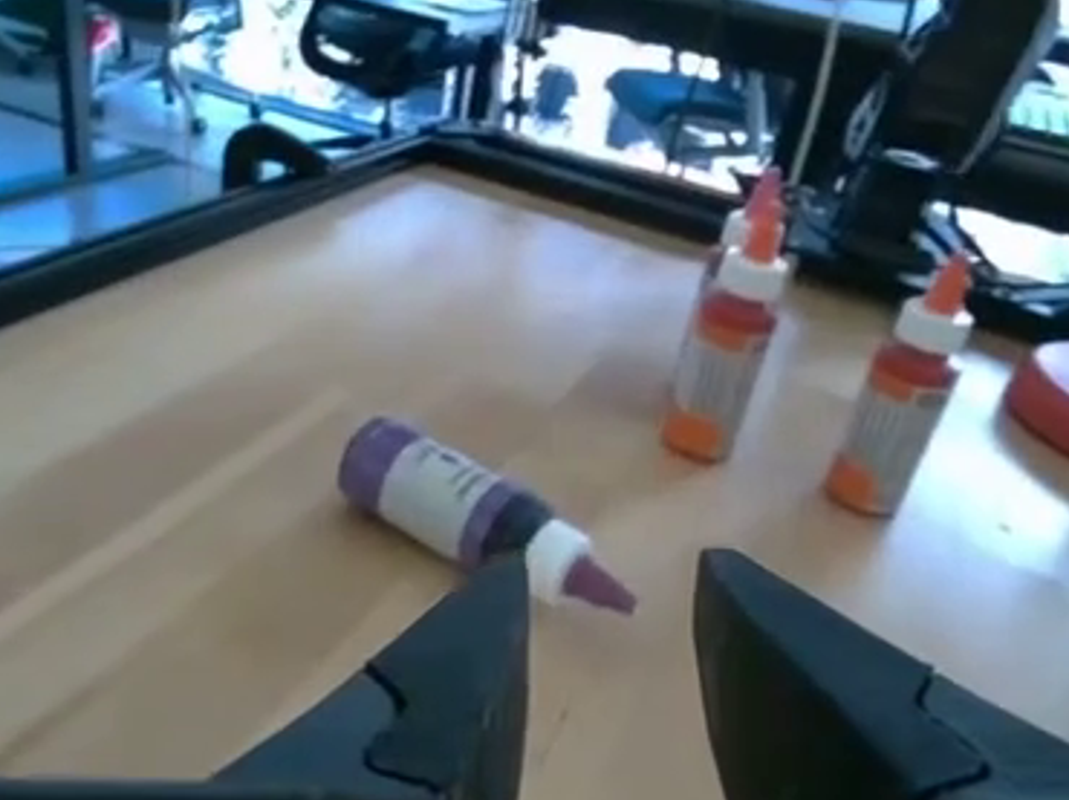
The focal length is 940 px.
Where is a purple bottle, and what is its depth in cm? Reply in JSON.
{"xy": [411, 480], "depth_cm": 33.8}
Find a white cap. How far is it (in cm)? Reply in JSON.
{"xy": [931, 330], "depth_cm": 38.2}
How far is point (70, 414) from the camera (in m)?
0.387
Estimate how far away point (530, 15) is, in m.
1.076
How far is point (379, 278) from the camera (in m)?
0.563
